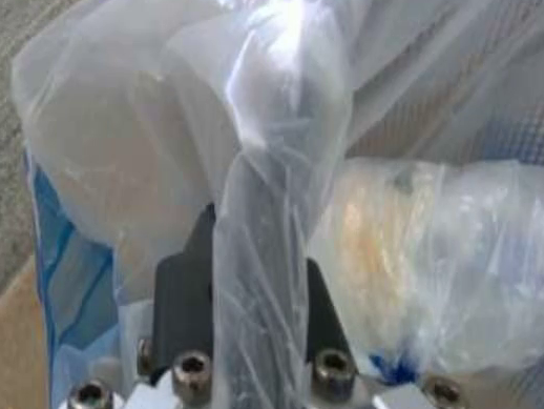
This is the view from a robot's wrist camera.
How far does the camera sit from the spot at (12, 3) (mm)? Looks like 602 millimeters.
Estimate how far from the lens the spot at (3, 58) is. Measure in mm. Close to 563 millimeters.
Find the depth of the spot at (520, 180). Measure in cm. Around 22.7 centimeters.
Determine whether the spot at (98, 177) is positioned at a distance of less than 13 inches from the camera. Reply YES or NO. YES
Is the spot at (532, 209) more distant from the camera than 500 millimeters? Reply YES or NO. NO
